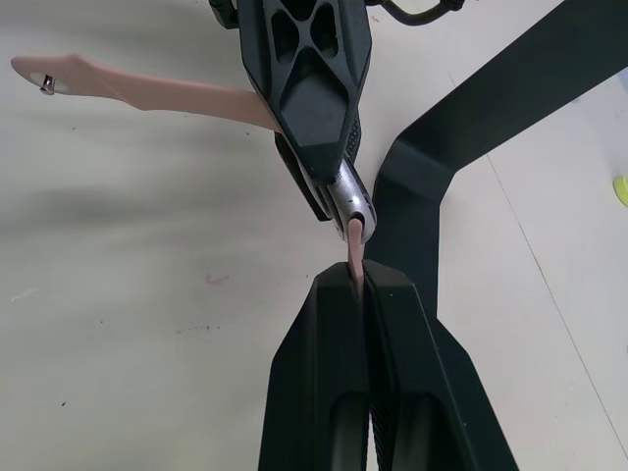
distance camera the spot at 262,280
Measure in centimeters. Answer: 18.2
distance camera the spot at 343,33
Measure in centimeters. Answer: 8.7
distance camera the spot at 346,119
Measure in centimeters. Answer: 9.1
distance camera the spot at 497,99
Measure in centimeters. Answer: 20.1
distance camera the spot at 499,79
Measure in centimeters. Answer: 19.1
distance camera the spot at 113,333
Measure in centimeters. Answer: 14.6
